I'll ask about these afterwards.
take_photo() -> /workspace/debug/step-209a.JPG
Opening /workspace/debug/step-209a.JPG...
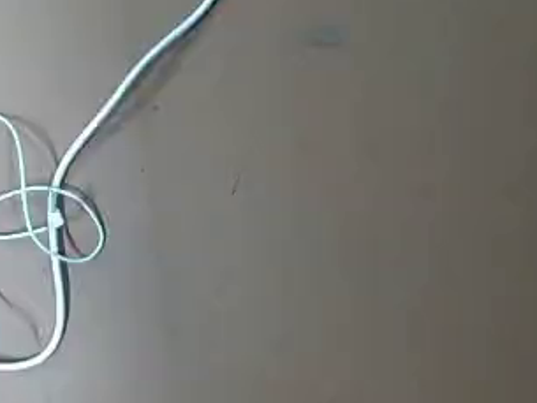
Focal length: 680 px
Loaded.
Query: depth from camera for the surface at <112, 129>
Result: roughly 24.7 inches
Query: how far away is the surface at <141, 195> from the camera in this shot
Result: roughly 24.8 inches
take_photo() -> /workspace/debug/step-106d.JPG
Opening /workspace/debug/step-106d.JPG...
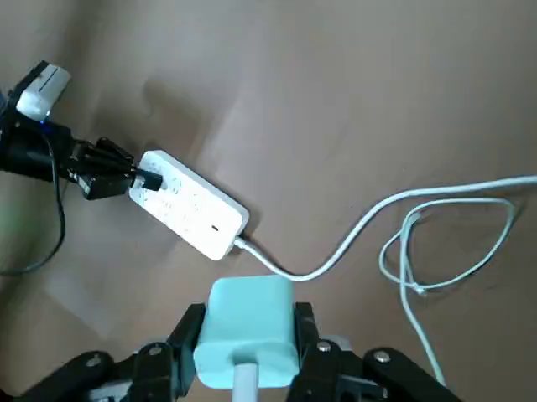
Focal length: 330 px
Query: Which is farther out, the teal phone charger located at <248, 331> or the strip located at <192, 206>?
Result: the strip
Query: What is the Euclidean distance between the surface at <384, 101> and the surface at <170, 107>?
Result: roughly 11.9 inches
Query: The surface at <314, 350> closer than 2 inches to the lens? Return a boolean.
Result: false
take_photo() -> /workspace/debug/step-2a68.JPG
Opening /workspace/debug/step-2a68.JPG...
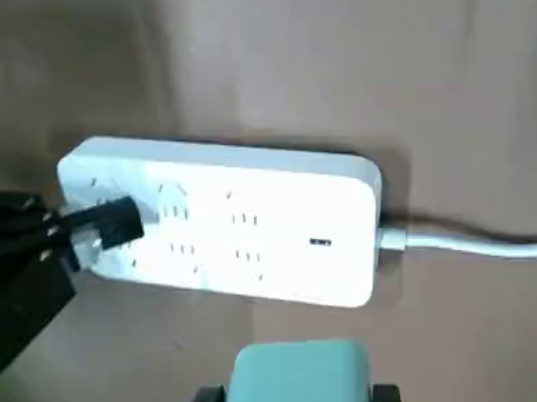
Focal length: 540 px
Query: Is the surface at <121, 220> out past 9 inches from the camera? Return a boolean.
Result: true
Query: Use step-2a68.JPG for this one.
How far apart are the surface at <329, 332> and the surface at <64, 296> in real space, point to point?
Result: roughly 6.9 inches
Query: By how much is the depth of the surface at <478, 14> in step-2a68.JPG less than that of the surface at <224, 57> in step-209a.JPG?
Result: 15.0 inches
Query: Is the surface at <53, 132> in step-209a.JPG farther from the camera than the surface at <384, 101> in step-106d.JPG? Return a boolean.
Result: true
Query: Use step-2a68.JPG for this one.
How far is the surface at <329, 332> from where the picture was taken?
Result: roughly 14.4 inches
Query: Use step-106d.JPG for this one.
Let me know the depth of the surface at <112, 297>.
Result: roughly 23.2 inches
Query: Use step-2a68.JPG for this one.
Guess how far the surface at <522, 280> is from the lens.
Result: roughly 12.0 inches
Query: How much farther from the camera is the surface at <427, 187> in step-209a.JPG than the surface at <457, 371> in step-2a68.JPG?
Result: 10.6 inches
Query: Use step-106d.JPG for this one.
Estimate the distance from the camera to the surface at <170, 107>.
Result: roughly 19.0 inches
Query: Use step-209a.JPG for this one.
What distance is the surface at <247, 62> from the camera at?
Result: roughly 24.5 inches
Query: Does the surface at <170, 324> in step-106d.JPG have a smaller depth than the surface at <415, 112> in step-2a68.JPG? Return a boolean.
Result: false
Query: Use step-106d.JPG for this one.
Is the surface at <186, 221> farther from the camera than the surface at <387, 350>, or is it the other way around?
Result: the surface at <186, 221>
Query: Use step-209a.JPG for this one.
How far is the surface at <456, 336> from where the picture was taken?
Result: roughly 24.8 inches
